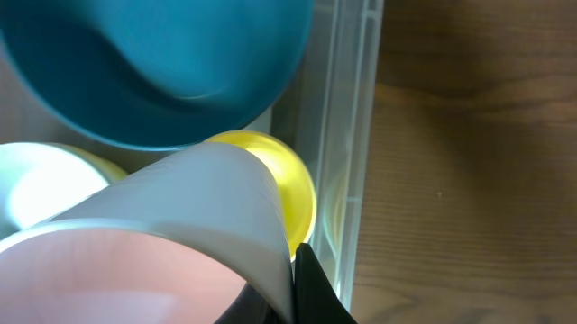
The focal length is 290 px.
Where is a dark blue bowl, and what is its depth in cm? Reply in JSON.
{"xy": [157, 72], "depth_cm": 22.6}
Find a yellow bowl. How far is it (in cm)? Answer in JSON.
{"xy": [279, 157], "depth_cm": 14.6}
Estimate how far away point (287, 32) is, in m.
0.193
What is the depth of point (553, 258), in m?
0.280
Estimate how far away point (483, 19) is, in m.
0.267
